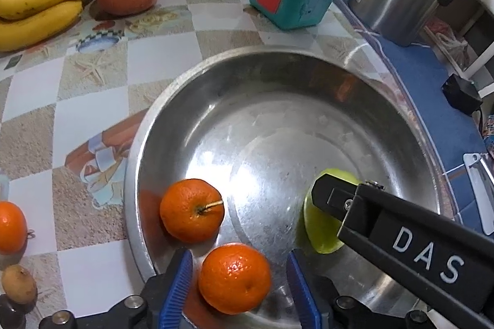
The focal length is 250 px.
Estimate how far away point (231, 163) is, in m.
0.178
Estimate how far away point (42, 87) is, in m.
0.171
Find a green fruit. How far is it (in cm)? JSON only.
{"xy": [323, 228], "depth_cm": 14.5}
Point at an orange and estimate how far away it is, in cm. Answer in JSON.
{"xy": [236, 275], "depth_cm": 12.3}
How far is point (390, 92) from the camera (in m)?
0.236
